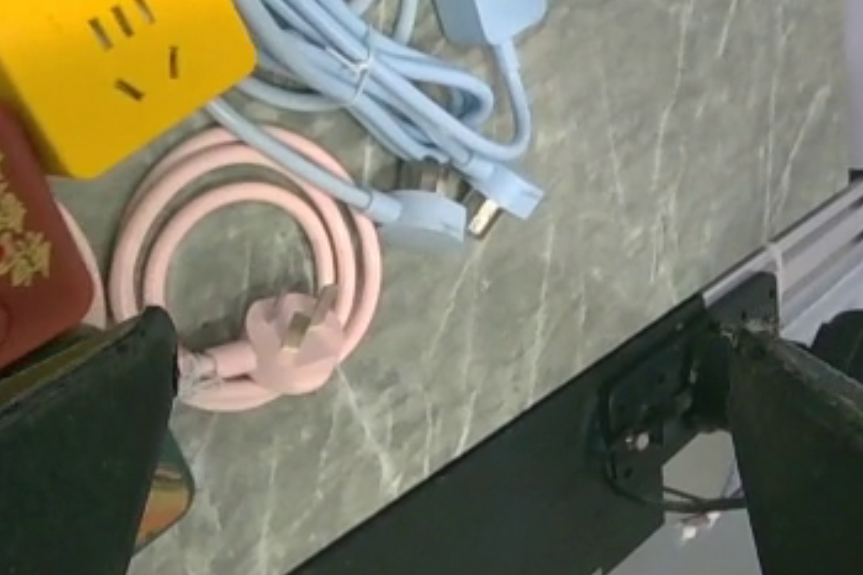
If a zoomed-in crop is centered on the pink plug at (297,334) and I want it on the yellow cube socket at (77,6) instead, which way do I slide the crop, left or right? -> left
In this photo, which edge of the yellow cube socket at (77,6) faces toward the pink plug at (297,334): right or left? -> right
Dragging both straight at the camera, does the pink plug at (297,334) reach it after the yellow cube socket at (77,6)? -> yes
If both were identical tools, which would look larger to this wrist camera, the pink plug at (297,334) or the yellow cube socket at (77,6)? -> the yellow cube socket
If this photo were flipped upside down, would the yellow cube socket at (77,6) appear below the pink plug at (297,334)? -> yes
